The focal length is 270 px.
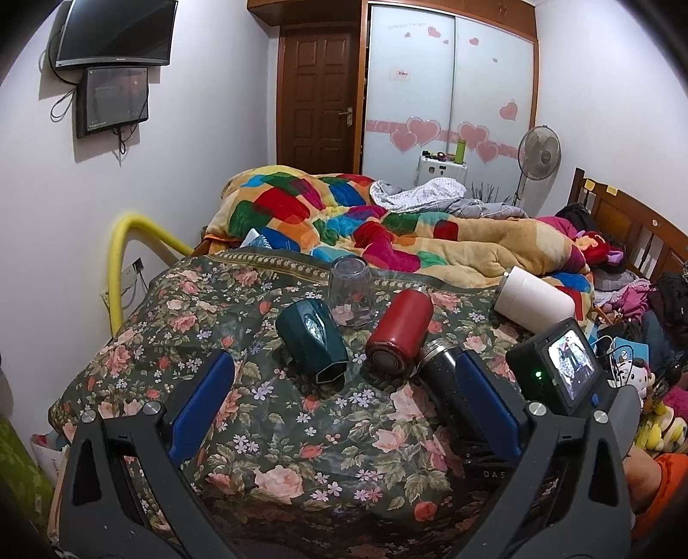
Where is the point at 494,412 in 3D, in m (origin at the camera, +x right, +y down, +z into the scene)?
(0.052, 0.047, 0.073)

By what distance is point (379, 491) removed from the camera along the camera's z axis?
0.195m

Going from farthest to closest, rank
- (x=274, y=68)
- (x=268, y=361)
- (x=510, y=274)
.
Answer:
(x=274, y=68)
(x=510, y=274)
(x=268, y=361)

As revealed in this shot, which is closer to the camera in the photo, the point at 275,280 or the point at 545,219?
the point at 275,280

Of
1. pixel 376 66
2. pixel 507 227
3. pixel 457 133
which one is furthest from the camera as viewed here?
pixel 457 133

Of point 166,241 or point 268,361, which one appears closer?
point 268,361

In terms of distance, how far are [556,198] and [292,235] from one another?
1991 millimetres

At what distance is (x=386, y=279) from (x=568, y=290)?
56.7cm

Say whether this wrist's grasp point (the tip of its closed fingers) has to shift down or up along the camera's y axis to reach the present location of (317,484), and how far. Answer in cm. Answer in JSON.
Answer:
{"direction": "down", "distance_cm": 17.0}

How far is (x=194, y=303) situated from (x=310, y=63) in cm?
282.2

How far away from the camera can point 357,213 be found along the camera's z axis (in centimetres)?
93.4

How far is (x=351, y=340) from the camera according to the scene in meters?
0.366

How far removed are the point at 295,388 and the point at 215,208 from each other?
1.926 m

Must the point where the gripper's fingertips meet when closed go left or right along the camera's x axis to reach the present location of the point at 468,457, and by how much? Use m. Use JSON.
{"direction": "right", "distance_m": 0.107}

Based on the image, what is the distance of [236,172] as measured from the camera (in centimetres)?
207.9

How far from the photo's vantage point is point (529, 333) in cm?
36.3

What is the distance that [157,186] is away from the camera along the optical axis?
1132 millimetres

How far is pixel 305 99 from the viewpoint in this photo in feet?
7.672

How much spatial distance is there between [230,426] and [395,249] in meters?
0.632

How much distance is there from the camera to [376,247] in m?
0.698

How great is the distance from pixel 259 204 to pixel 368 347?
2.067ft

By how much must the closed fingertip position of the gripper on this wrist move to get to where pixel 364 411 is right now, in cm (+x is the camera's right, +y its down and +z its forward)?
(2.3, 11.9, 14.4)

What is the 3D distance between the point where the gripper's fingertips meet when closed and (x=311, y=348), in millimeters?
165

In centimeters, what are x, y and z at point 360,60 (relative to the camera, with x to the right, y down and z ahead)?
(12.5, -172.7, 158.3)

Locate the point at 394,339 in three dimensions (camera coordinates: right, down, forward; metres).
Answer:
(0.057, 0.071, 0.290)

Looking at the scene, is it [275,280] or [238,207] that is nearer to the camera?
[275,280]

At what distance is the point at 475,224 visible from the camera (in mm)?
794
